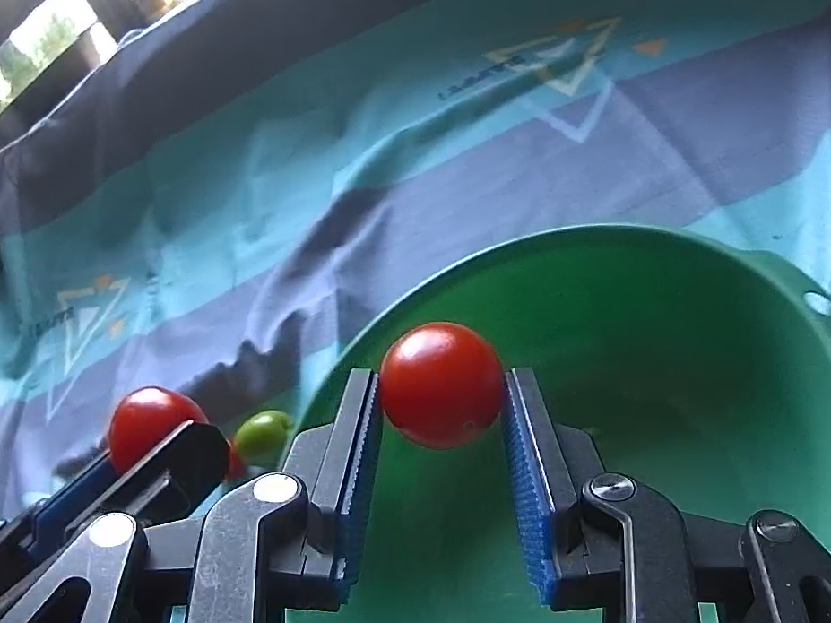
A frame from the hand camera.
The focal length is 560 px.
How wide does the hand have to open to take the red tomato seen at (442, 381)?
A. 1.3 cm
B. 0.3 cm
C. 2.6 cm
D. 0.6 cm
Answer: C
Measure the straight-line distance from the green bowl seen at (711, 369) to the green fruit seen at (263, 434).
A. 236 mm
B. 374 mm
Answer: A
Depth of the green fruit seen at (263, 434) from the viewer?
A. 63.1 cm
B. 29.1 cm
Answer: B
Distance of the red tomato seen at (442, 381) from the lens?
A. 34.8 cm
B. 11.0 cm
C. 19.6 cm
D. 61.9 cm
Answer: B
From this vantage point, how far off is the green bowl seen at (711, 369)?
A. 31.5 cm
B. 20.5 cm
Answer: B
